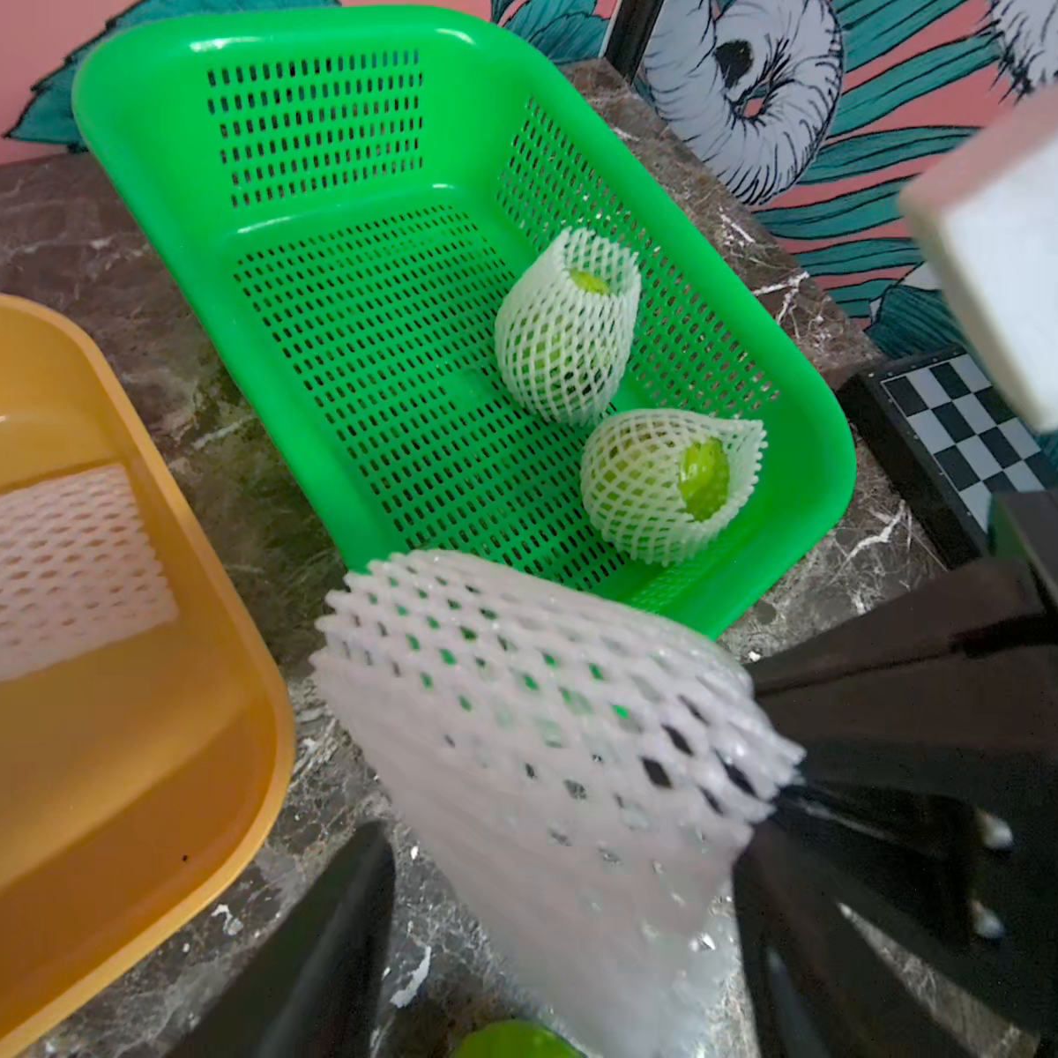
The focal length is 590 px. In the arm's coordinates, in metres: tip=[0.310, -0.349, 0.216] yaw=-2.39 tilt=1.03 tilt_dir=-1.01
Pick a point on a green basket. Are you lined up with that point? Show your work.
Green basket: at (315, 127)
Spot straight below the gripper: (422, 872)
Offset right in the image ≈ -0.112 m
Offset up in the image ≈ 0.362 m
Image right, in the arm's axes = (cos(yaw), sin(yaw)) = (cos(-2.39), sin(-2.39)) = (-0.731, -0.683)
Image up, in the arm's axes = (-sin(yaw), cos(yaw)) = (0.683, -0.731)
Move = offset right × image right + offset up × image up = -0.112 × (-0.731, -0.683) + 0.362 × (0.683, -0.731) = (0.329, -0.188) m
New position = tip + move = (0.310, -0.349) + (0.329, -0.188) = (0.639, -0.537) m
Distance to move = √(0.329² + (-0.188)²) = 0.379 m
Lined up (within 0.02 m)? 0.379 ≥ 0.02, so no
